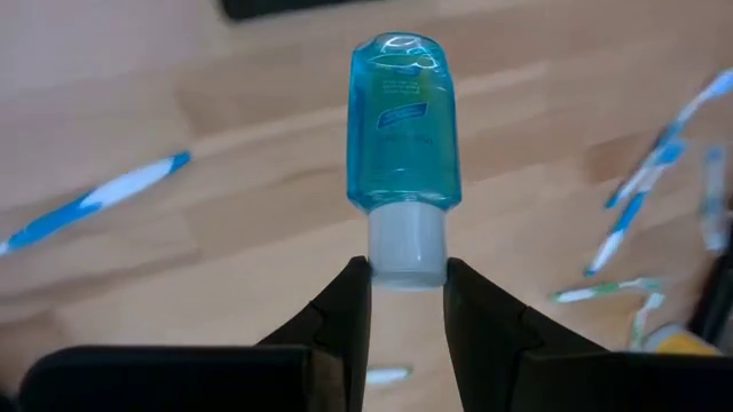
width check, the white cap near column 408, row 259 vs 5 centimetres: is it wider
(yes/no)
No
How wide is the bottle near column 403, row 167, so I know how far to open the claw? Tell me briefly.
The real width of the bottle near column 403, row 167 is roughly 3.5 centimetres.
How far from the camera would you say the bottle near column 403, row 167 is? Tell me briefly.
In this image, the depth of the bottle near column 403, row 167 is roughly 11.0 centimetres.
